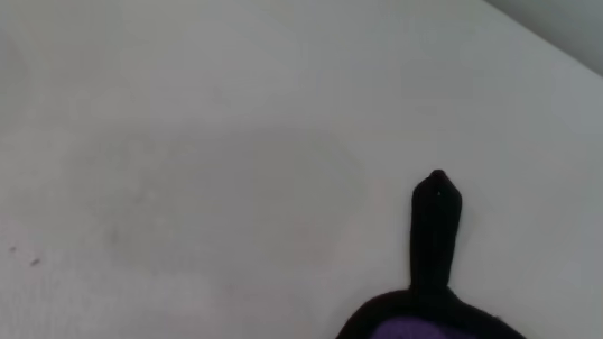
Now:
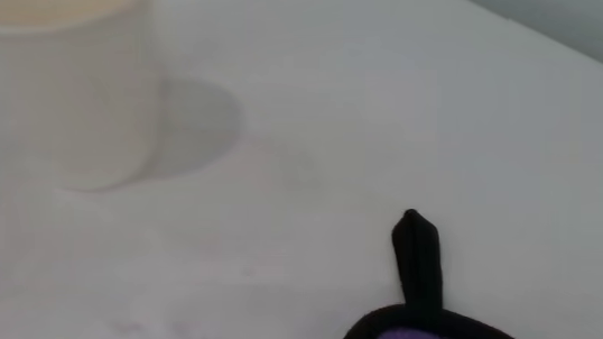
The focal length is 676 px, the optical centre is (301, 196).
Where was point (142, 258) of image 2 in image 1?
out of view
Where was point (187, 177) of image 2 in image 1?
out of view
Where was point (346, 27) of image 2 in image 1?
out of view
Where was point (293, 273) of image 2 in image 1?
[2, 163]
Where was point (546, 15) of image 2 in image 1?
out of view
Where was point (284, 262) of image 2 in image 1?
out of view
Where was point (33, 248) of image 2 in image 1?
out of view
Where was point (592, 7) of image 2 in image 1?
out of view
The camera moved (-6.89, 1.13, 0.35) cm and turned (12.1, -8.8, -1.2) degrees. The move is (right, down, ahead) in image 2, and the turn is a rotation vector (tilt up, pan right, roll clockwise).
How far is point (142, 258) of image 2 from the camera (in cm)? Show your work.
Same point in image 1: out of view, so can't triangulate
Estimated depth ≈ 27.2 cm
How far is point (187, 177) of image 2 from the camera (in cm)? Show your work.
Same point in image 1: out of view, so can't triangulate
Estimated depth ≈ 30.3 cm
